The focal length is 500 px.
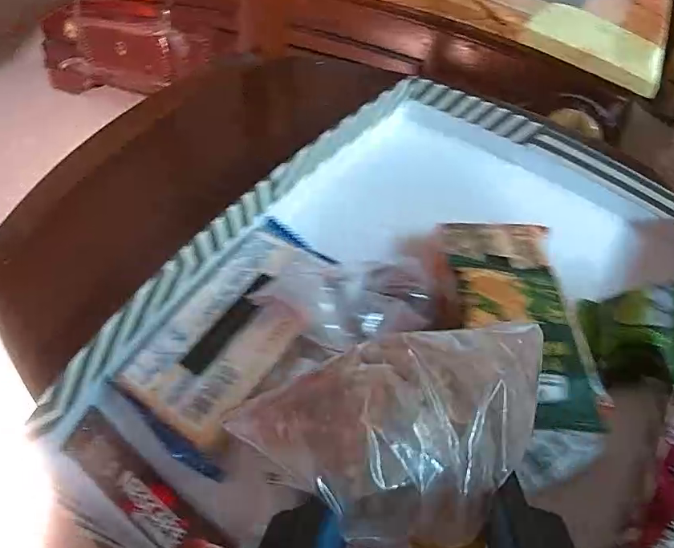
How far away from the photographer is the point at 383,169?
1.005 feet

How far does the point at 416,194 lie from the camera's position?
294 mm

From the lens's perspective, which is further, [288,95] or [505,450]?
[288,95]

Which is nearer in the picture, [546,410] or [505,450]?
[505,450]

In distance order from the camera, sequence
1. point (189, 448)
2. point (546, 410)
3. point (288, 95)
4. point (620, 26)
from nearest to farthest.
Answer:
point (546, 410) → point (189, 448) → point (288, 95) → point (620, 26)

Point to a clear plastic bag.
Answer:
(414, 409)

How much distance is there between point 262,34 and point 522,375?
400mm

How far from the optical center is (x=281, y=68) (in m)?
0.413

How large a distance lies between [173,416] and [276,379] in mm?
45

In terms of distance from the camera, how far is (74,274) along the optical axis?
0.266 m

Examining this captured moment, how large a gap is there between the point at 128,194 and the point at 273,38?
0.690 feet

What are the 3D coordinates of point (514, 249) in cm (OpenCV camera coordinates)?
(8.8, -1.4, 23.5)

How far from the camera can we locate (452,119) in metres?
0.327

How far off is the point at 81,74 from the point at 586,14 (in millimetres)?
1167

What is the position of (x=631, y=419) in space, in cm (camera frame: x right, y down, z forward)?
(13.2, 6.3, 18.7)

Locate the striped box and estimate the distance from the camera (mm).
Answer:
(229,225), 240 mm

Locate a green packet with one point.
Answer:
[522, 313]

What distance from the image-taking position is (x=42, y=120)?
1165 mm

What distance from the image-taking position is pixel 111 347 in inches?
7.89

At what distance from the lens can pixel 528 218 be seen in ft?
0.932
